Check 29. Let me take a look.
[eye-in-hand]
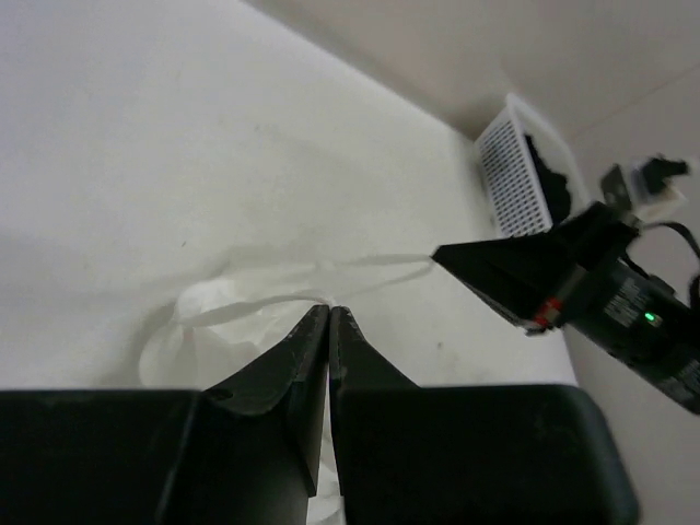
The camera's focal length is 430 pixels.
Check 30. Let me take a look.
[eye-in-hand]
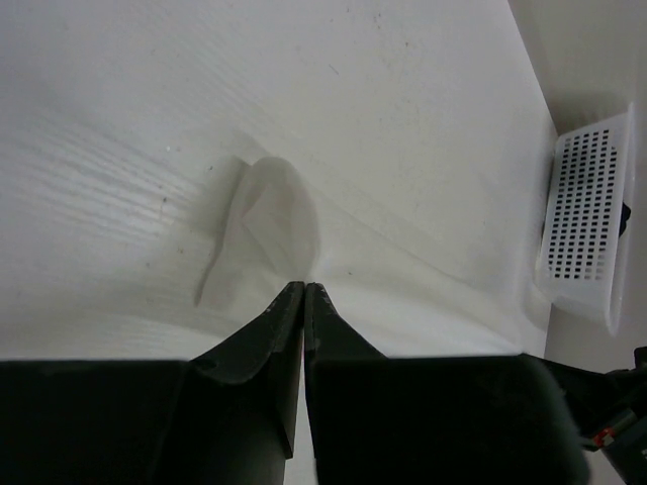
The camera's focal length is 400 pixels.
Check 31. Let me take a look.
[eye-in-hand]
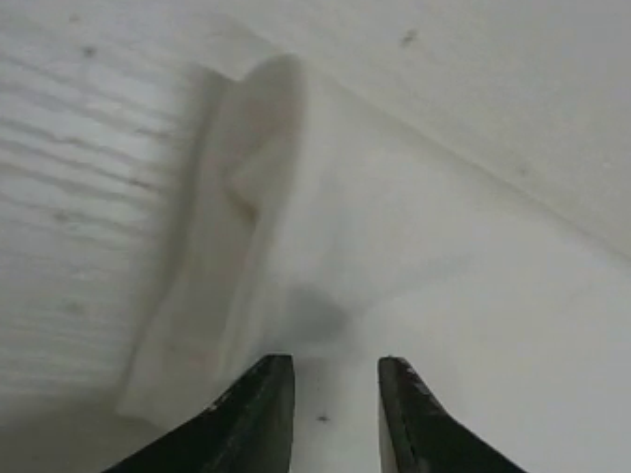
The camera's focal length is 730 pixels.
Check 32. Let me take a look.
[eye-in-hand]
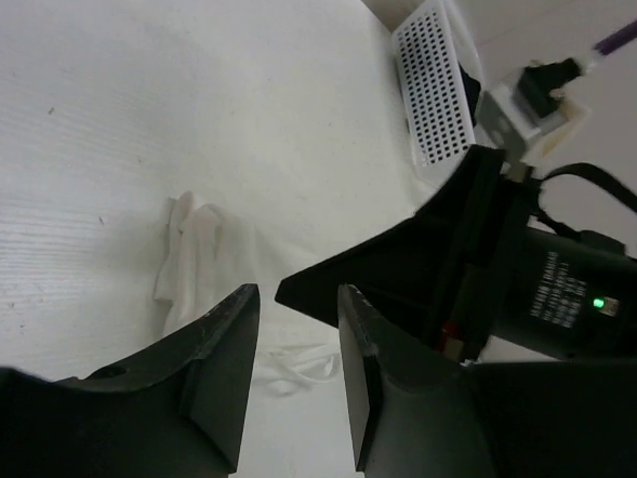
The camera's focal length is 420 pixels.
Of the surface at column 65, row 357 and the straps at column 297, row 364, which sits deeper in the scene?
straps at column 297, row 364

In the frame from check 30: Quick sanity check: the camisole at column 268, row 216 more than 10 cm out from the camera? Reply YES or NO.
YES.

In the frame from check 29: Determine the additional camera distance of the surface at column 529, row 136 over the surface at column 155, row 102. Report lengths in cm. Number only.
40.2

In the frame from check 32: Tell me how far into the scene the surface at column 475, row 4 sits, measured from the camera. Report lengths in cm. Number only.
76.2

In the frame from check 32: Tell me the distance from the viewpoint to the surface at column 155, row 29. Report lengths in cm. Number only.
30.2

